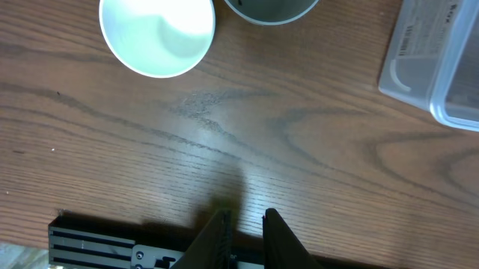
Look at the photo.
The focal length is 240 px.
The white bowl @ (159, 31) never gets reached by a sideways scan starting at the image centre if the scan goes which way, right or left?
Right
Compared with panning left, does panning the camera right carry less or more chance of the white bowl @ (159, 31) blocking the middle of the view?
Less
